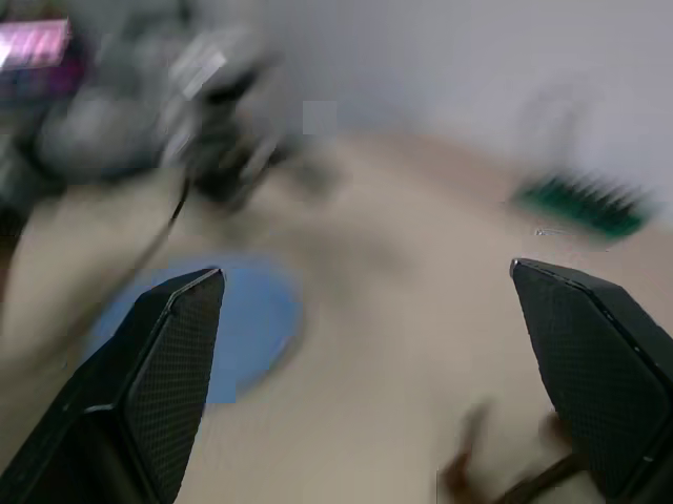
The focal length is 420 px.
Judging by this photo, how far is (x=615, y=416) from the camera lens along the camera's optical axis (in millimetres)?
66

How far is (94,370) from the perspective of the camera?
61mm

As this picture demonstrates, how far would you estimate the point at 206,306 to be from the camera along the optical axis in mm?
92

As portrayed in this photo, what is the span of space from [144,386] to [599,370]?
7.4 centimetres

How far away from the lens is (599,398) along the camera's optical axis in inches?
2.76

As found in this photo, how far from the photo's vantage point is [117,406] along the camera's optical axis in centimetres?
5.6

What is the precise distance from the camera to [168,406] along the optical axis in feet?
0.226

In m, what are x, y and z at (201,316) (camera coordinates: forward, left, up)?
(0.087, 0.027, -0.014)

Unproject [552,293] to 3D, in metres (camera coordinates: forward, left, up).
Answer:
(0.086, -0.046, -0.009)

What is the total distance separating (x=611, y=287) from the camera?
0.075 m

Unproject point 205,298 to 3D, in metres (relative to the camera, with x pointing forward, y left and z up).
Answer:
(0.091, 0.027, -0.011)

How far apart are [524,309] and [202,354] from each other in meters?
0.075

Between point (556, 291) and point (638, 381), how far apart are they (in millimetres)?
25

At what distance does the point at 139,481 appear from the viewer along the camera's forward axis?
0.061 meters

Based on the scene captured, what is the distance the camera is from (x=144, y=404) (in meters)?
0.061
